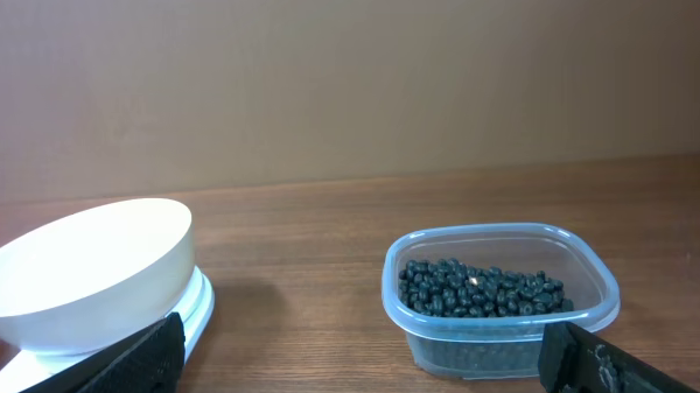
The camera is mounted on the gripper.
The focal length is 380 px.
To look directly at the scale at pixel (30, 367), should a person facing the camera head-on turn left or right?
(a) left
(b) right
(b) right
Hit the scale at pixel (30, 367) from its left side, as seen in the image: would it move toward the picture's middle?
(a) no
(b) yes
(b) yes
